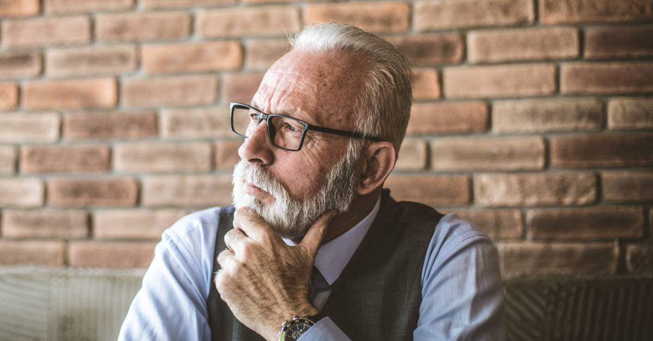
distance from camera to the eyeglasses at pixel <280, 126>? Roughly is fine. 72 cm.
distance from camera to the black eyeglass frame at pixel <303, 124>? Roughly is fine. 70 cm.
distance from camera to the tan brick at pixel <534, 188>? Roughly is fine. 87 cm.
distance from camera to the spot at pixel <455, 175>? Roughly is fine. 88 cm.
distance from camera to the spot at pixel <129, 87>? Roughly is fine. 92 cm.
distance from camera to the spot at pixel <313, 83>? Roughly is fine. 71 cm.
